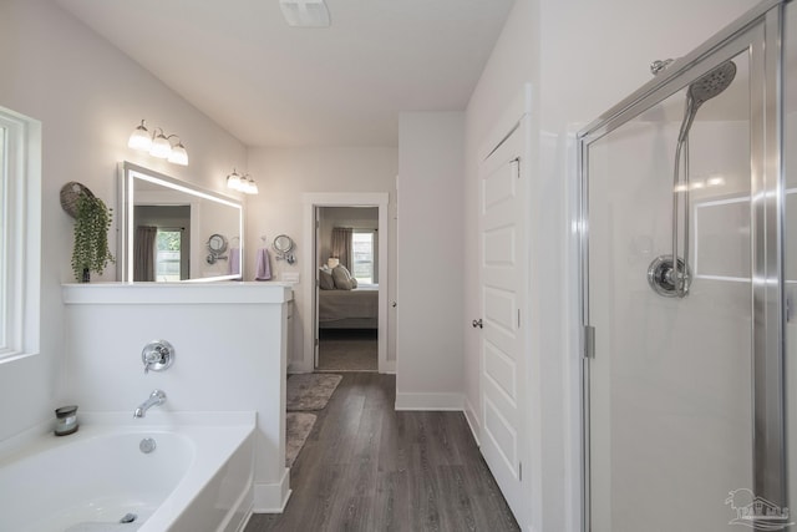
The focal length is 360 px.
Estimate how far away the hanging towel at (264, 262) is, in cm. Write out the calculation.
Edges: (265, 248), (263, 281)
True span ≈ 37.6 cm
Span in pixels = sqrt((265 - 263)^2 + (281 - 248)^2) = 33 px
Distance from the camera = focal length * true span / span in pixels = 360 * 37.6 / 33 = 410.2 cm
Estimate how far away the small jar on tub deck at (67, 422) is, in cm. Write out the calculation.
Edges: (66, 405), (66, 435)
True span ≈ 14.4 cm
Span in pixels = 435 - 405 = 30 px
Distance from the camera = focal length * true span / span in pixels = 360 * 14.4 / 30 = 172.8 cm
